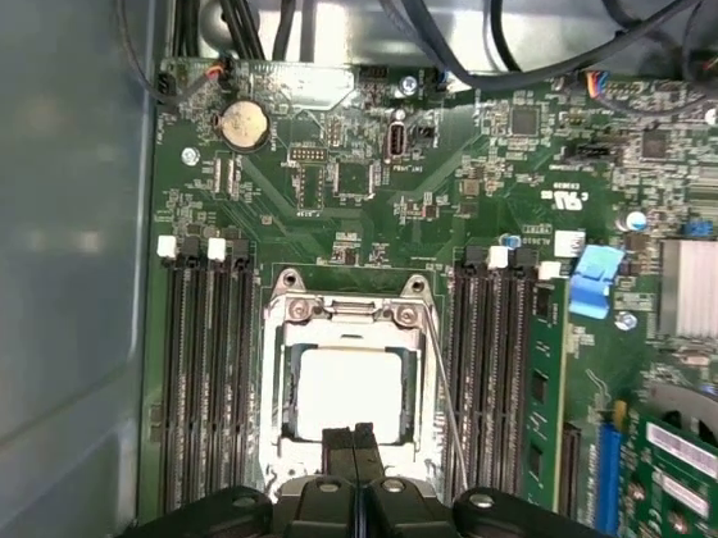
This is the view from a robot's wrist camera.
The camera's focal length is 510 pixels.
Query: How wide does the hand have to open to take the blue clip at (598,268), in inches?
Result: About 0.6 in.
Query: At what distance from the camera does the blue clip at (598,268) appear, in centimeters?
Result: About 21.6 cm.
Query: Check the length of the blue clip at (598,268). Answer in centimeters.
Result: About 3.0 cm.
